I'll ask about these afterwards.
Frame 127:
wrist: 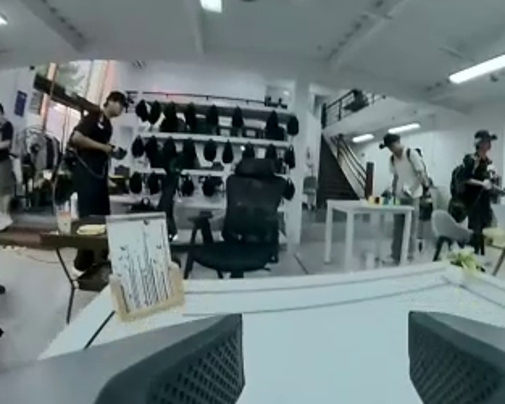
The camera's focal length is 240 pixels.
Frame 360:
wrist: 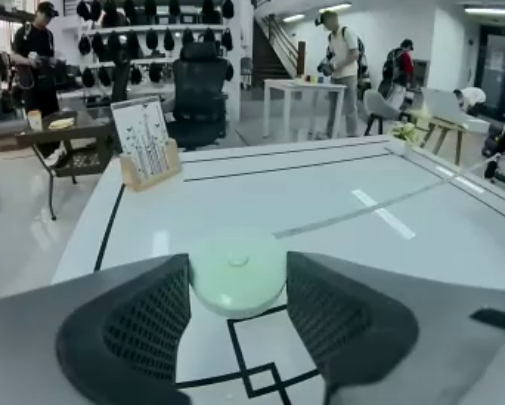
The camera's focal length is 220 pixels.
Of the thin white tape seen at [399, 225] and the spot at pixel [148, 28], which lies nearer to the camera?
I'd say the thin white tape seen at [399, 225].
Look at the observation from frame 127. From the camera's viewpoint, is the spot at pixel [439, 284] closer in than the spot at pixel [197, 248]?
yes
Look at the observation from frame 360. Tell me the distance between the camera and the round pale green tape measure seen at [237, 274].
Around 0.11m.
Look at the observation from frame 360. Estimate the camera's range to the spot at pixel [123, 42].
I'd estimate 1.99m.
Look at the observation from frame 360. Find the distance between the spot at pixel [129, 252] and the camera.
Roughly 0.25m from the viewpoint.
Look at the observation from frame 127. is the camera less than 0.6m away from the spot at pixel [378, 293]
yes
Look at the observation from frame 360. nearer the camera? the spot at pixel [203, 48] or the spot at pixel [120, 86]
The spot at pixel [203, 48] is closest.
